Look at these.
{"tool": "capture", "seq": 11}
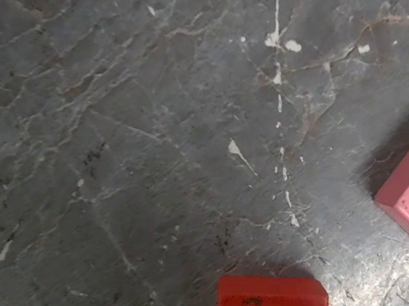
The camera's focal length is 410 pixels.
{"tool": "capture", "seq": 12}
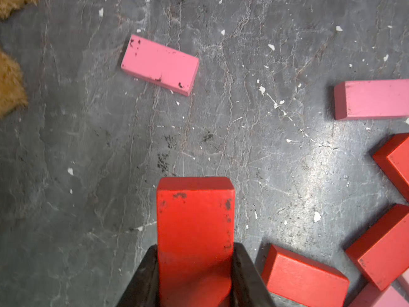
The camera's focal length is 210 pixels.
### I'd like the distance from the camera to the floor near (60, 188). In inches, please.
7.1

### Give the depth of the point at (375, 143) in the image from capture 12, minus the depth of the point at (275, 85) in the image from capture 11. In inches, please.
2.5

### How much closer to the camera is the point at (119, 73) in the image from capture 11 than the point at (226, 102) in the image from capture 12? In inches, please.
2.4

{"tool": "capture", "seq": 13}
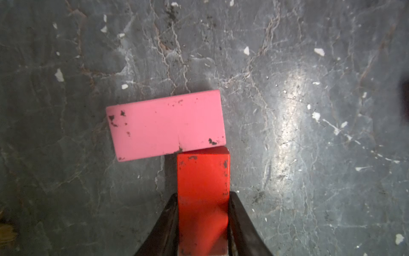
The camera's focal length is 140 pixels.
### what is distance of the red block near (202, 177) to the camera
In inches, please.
2.9

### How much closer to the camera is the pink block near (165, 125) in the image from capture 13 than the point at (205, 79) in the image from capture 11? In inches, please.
1.8

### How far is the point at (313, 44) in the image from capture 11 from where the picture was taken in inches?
4.5

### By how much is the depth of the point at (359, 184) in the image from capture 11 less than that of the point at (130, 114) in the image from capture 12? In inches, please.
2.6

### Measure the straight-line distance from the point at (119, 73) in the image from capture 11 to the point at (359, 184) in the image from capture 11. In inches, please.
2.9

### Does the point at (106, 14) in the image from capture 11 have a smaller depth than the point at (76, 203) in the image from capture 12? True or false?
true

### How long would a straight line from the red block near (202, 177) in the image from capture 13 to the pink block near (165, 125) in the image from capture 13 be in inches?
1.2

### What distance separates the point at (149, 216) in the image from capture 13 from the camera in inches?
3.7

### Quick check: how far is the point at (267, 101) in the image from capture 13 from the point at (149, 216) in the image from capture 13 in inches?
4.0

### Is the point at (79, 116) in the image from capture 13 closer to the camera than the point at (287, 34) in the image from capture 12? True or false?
true

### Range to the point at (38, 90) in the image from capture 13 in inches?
3.2

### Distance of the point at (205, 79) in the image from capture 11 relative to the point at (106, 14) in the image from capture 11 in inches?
1.2

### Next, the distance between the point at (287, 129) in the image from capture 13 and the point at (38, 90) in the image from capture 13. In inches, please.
5.8

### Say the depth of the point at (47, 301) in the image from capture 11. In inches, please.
4.8

